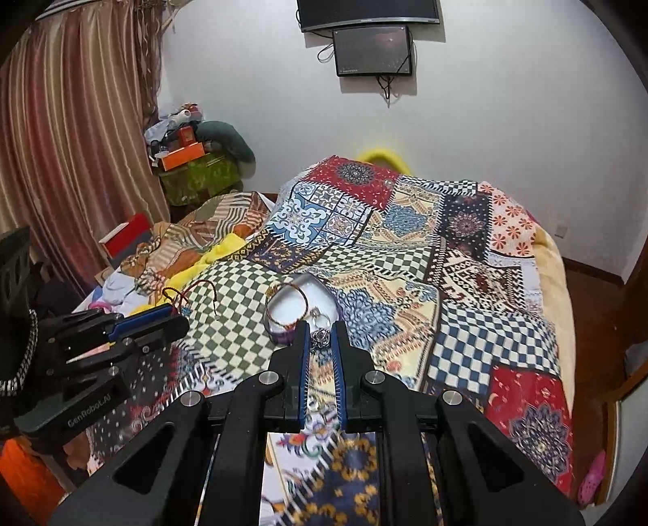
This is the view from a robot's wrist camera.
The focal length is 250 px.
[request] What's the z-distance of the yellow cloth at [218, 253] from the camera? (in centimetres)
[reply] Roughly 61.7 centimetres
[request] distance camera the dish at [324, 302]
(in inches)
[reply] Roughly 13.1 inches
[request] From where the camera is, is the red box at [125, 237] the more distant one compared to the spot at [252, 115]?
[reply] No
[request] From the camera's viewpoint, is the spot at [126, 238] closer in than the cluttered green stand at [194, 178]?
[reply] Yes
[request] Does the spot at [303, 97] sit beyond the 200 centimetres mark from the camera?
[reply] No
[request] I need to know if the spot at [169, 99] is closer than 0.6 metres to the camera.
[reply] No
